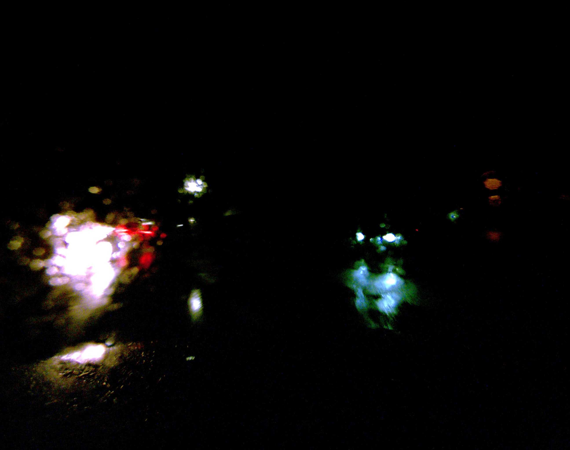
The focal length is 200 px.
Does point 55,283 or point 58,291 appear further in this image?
point 55,283

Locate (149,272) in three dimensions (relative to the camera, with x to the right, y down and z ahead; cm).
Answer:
(-495, 162, 725)

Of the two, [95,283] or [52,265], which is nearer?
[95,283]

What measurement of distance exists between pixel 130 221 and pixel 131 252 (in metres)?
25.6

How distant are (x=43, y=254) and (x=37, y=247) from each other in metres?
7.00

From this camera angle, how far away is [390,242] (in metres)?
9.80

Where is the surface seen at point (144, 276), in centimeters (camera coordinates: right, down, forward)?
(-481, 166, 680)

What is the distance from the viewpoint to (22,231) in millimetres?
28014

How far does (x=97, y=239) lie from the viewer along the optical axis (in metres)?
17.4

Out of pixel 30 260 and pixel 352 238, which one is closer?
pixel 30 260

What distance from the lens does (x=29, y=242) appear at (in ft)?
69.4

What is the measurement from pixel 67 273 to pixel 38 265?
3.19 metres

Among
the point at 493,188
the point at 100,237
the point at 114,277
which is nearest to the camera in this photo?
the point at 114,277

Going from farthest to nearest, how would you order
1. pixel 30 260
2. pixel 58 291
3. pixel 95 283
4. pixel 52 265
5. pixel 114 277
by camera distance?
pixel 30 260 → pixel 52 265 → pixel 114 277 → pixel 95 283 → pixel 58 291

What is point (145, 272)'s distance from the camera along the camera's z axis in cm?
710

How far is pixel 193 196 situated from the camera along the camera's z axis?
51930 millimetres

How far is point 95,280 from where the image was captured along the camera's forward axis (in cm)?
620

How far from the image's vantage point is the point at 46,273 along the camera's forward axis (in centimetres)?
702

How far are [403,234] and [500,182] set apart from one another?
40.2 metres

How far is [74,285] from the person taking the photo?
224 inches

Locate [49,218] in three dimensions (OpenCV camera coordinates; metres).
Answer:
(-50.31, -1.81, 42.62)

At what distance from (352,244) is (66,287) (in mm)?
14554

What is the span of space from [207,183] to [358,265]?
4801 centimetres
